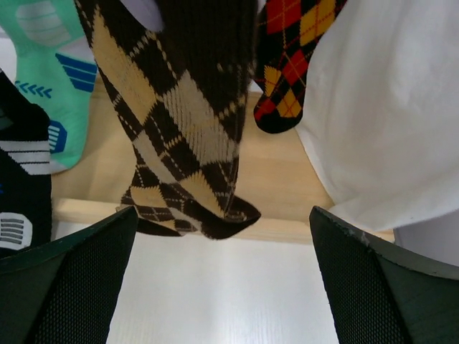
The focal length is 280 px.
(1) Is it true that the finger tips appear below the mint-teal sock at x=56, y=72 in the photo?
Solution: Yep.
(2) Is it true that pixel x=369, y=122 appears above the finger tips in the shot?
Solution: Yep.
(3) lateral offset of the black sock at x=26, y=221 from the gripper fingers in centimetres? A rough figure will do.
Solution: 24 centimetres left, more or less.
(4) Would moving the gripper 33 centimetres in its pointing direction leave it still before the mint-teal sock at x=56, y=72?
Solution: Nope
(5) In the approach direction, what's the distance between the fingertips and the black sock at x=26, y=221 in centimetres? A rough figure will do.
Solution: 9 centimetres.
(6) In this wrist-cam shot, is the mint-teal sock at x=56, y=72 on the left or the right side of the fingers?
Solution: I'm going with left.
